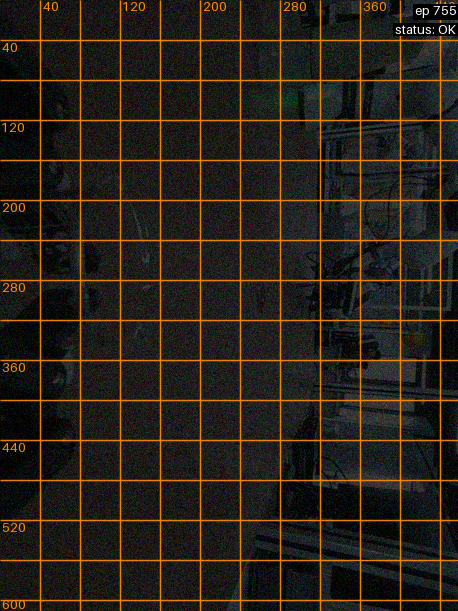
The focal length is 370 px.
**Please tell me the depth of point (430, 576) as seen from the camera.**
Roughly 0.538 m

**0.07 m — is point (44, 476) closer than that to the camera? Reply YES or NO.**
NO

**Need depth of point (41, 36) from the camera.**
Roughly 0.177 m

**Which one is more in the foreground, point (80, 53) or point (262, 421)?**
Point (80, 53)

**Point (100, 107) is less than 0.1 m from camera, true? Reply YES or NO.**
NO

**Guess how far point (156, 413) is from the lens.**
Roughly 0.299 m

